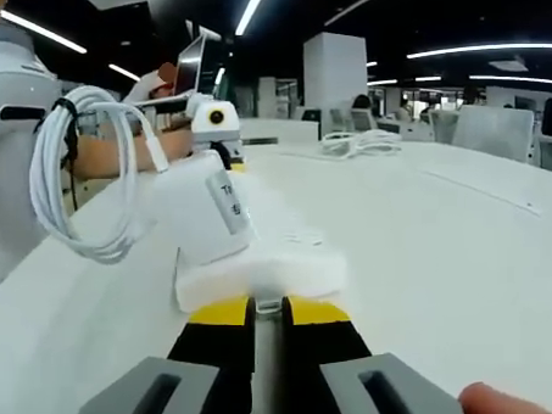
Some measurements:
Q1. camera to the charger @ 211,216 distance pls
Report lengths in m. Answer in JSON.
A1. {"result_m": 0.1}

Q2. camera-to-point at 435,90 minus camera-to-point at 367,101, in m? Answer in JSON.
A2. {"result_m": 1.5}

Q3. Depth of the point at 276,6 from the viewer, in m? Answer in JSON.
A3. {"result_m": 3.4}

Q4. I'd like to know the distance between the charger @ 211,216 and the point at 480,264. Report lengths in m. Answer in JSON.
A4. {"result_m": 0.2}

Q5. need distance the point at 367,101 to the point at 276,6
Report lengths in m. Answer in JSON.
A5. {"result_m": 2.4}

